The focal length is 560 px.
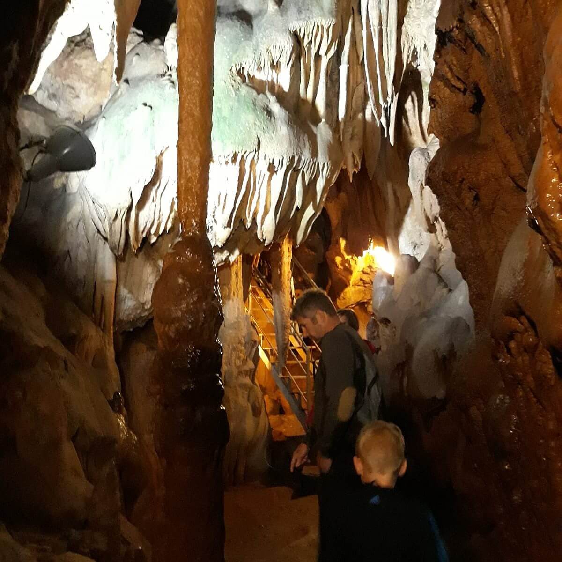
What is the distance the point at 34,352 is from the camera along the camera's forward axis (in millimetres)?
2551

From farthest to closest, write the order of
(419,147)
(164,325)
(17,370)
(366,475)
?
(419,147) → (17,370) → (164,325) → (366,475)

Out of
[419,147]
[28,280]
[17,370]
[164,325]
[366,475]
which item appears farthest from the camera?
[419,147]

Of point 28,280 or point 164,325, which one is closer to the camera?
point 164,325

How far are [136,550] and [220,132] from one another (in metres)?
2.56

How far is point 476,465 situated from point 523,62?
160 cm

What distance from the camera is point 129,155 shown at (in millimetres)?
3805

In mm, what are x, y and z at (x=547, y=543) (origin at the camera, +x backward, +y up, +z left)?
(-1773, -826, -840)

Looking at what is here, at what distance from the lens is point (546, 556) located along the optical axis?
1.79 m

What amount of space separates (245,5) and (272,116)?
0.92 meters

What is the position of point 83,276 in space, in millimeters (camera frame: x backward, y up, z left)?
(-3969, 31, 1391)

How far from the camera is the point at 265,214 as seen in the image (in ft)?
14.0

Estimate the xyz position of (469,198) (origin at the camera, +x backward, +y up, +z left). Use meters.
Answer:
(-2.41, 0.35, -0.81)

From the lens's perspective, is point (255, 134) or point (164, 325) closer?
point (164, 325)

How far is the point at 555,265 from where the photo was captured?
1347 mm

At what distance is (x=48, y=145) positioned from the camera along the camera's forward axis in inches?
142

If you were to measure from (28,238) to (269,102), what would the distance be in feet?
6.16

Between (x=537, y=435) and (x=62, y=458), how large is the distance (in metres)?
1.80

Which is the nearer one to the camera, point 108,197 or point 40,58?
point 40,58

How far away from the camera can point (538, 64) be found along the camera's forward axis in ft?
5.91

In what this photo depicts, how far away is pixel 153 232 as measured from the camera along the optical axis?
13.6 feet

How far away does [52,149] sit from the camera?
361 centimetres

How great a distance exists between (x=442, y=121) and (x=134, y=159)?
2.12m
